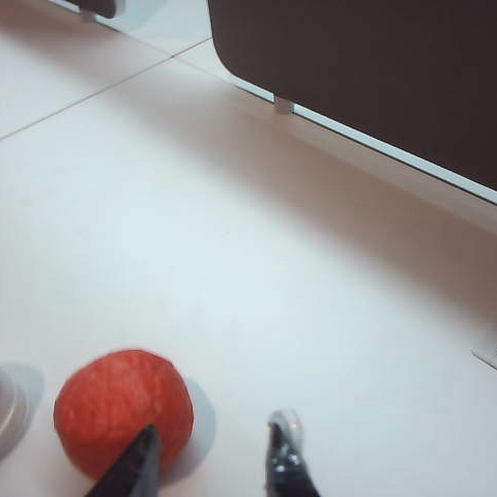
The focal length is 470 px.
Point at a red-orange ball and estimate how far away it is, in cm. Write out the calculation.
Location: (132, 388)
Endpoints: (54, 421), (190, 404)
Span in the image = √((190 - 54)² + (421 - 404)²) = 137 px
Physical span ≈ 7.0 cm
Distance from the camera = focal length × physical span / span in the image = 470 × 7.0 / 137 = 24.0 cm
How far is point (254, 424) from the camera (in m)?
0.30
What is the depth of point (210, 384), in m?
0.32
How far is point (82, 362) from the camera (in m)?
0.33
